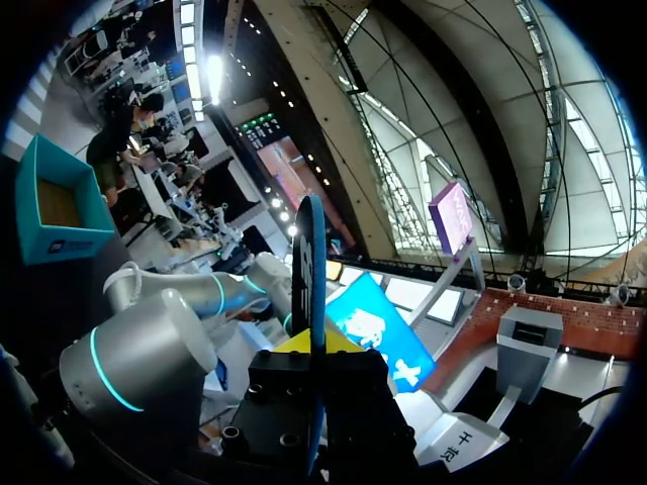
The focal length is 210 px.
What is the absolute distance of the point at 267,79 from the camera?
4.753 meters

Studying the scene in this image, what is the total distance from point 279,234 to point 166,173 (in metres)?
3.925

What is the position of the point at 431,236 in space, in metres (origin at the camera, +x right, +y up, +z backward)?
(2.778, 0.270, -4.923)

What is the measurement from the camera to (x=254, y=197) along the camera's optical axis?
5.882m

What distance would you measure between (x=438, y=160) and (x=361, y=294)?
3922 mm

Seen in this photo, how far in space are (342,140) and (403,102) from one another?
2.206 meters

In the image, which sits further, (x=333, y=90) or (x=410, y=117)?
(x=333, y=90)

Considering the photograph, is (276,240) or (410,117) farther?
(276,240)

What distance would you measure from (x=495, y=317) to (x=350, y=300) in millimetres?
1955

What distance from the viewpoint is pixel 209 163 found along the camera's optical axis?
5.172m

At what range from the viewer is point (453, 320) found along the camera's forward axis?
7.421 ft

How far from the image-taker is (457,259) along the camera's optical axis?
2048mm

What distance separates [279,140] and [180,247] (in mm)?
4730

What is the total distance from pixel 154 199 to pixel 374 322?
7.443 ft

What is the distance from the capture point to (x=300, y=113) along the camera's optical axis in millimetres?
5324

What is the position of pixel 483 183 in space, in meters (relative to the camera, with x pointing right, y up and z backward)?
(3.125, 1.239, -3.114)

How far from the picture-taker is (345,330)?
132.8cm

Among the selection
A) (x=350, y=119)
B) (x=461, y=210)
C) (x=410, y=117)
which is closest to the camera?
(x=461, y=210)

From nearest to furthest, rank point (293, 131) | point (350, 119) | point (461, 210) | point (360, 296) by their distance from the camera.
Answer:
1. point (360, 296)
2. point (461, 210)
3. point (350, 119)
4. point (293, 131)

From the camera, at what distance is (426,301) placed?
6.174ft

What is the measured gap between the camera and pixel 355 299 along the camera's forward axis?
1.386 m

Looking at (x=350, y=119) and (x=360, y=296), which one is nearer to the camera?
(x=360, y=296)

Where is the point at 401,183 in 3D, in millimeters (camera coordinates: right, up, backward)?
(2060, 1649, -5051)
